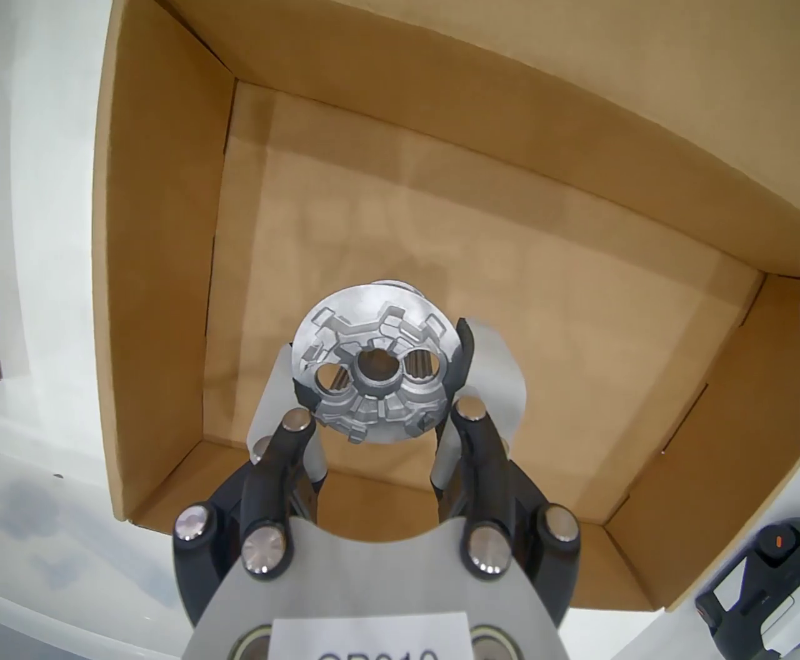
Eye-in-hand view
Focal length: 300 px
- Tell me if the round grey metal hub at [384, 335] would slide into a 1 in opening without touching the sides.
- No.
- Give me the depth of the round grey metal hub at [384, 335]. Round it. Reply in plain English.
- Measured from the camera, the round grey metal hub at [384, 335] is 10 cm away.
